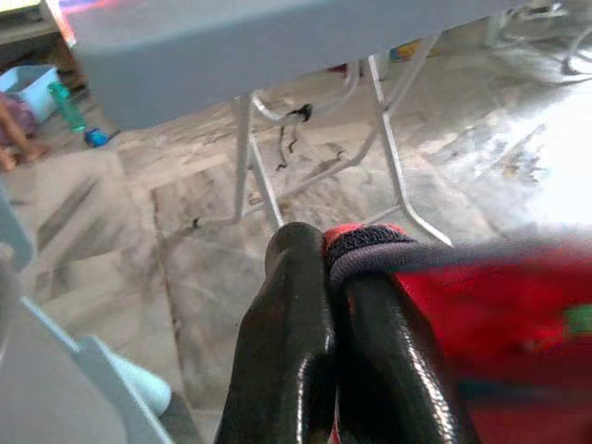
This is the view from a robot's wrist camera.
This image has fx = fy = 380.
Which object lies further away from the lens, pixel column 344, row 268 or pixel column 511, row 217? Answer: pixel column 511, row 217
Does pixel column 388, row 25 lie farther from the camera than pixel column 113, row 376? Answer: no
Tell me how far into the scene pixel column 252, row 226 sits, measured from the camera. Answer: 106.0 centimetres
